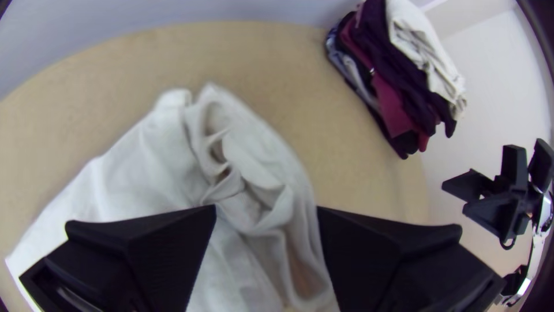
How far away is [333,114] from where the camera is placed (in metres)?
0.303

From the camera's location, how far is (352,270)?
0.068 metres

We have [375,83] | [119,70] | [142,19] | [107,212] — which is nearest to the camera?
[107,212]

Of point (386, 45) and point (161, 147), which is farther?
point (386, 45)

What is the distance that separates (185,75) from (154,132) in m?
0.087

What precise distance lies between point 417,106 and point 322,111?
0.629 feet

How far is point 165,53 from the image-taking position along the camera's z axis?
0.649ft

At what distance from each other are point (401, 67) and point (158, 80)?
35.2cm

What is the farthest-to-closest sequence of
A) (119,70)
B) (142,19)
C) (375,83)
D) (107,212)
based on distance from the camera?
(375,83), (142,19), (119,70), (107,212)

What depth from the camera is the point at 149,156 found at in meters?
0.159

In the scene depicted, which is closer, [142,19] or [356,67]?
[142,19]

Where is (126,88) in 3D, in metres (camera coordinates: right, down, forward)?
(-0.150, -0.078, 0.172)

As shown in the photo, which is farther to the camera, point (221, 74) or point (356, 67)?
point (356, 67)

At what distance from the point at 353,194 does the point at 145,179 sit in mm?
287

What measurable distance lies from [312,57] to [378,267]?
344mm

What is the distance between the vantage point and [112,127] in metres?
0.160

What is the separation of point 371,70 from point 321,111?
0.394 ft

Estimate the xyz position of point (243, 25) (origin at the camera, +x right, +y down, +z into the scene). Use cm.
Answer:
(-3.1, -20.9, 25.9)

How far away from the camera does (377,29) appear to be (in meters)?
0.211

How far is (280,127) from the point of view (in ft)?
0.823

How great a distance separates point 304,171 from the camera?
0.256 metres

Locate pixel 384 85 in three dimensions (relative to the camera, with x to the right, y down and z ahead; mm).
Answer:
(208, -127, 278)

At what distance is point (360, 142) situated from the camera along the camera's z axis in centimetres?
32.7
